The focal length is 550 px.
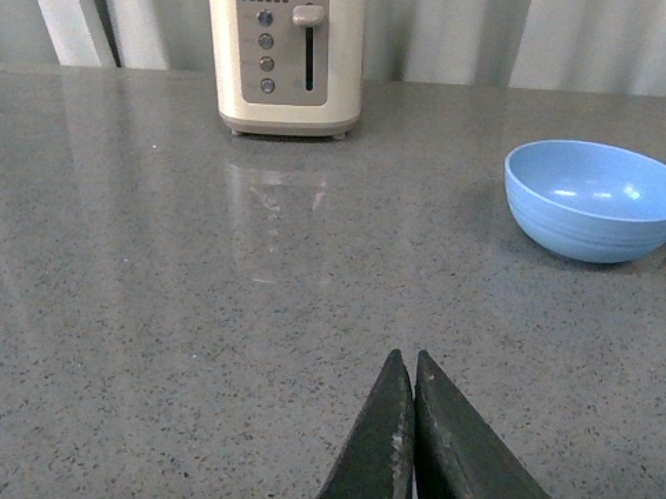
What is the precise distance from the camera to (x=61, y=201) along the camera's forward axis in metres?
0.470

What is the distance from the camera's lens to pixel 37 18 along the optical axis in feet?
2.618

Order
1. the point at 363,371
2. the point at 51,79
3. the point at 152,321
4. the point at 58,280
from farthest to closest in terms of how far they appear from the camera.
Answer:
the point at 51,79 → the point at 58,280 → the point at 152,321 → the point at 363,371

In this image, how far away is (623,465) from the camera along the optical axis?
254 millimetres

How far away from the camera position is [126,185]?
1.635 ft

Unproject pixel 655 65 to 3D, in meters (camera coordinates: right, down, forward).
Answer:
(0.457, -0.261, 0.762)

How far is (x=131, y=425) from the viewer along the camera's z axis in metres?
0.271

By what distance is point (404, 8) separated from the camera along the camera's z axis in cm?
76.2

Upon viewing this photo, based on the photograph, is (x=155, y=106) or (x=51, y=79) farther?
(x=51, y=79)

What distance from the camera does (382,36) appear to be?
784 millimetres

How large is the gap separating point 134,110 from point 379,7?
0.357 metres

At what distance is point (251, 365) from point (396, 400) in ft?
0.768

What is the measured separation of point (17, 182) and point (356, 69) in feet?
1.092

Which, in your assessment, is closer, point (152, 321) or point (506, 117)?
point (152, 321)

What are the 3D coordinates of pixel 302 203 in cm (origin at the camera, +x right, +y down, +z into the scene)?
(-2.6, -4.0, 47.5)

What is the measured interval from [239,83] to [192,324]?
0.959ft

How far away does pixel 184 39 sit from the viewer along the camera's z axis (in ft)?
2.648

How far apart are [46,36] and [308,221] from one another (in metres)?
0.615

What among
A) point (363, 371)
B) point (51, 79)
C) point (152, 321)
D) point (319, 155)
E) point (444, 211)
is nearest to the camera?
point (363, 371)

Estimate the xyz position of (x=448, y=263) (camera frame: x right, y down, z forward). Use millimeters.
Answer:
(84, 11, 397)

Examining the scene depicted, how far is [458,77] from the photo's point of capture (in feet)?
2.602

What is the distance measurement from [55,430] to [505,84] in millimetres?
740

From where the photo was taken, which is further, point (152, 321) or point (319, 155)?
point (319, 155)
